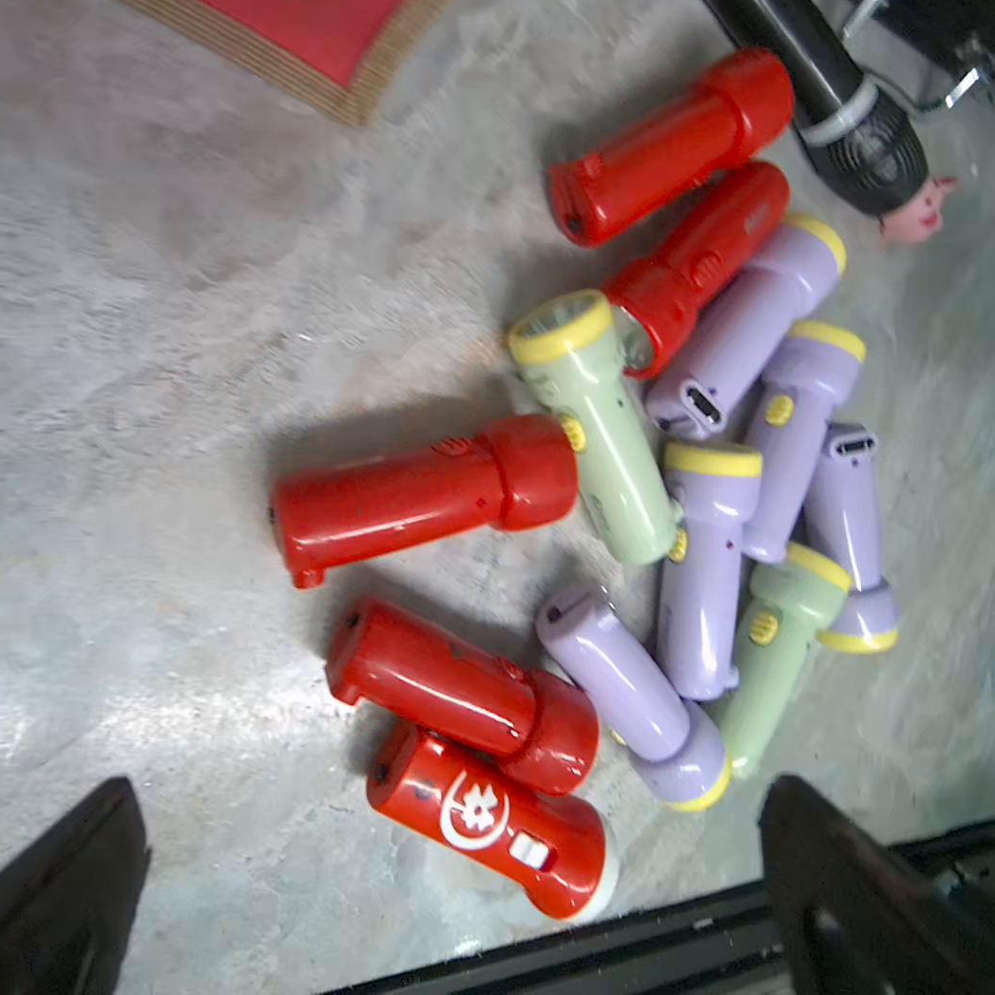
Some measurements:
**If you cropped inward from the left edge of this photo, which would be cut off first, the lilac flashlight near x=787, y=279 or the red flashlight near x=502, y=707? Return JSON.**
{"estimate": "the red flashlight"}

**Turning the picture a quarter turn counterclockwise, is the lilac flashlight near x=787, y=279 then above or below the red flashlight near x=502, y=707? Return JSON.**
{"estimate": "above"}

